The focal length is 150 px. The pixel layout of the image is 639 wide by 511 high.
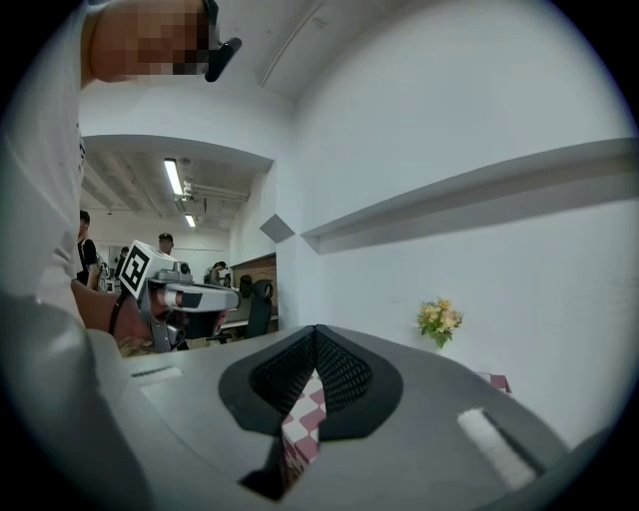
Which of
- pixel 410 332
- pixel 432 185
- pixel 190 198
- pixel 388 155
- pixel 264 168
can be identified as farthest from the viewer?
pixel 190 198

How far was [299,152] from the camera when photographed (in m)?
1.170

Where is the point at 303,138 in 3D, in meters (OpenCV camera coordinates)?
(-0.146, -1.006, 1.133)

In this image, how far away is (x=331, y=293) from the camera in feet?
3.377

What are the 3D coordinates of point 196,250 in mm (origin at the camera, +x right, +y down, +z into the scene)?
(-4683, -113, 4800)

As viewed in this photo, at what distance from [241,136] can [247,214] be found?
2.256 meters

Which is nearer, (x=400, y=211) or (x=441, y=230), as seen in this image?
(x=441, y=230)

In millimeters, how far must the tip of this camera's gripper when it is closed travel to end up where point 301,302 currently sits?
963

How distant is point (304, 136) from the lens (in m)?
1.119

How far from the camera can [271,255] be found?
1.832m

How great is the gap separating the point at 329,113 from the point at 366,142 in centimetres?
53.3

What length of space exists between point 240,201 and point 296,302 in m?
3.041

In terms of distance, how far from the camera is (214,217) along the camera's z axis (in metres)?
4.397

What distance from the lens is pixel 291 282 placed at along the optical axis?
1104mm

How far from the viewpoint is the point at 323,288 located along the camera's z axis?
110.3 centimetres

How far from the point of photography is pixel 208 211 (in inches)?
157.03

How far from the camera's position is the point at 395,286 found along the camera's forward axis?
0.670 metres

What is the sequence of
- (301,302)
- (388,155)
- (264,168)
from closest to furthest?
1. (388,155)
2. (301,302)
3. (264,168)

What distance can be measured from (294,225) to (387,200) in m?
0.687

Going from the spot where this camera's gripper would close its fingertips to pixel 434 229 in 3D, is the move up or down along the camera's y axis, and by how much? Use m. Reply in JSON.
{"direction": "up", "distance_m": 0.152}

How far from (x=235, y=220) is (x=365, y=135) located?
5024 mm

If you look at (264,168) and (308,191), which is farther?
(264,168)

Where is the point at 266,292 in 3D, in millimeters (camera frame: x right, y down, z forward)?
(-422, 315, 1132)

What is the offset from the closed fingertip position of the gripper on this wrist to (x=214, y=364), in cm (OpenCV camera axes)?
(-3.8, -0.5, -5.9)

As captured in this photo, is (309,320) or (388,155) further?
(309,320)

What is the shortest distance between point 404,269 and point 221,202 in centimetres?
452.0

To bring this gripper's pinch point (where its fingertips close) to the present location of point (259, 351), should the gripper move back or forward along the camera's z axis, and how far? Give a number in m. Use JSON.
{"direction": "back", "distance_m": 0.037}
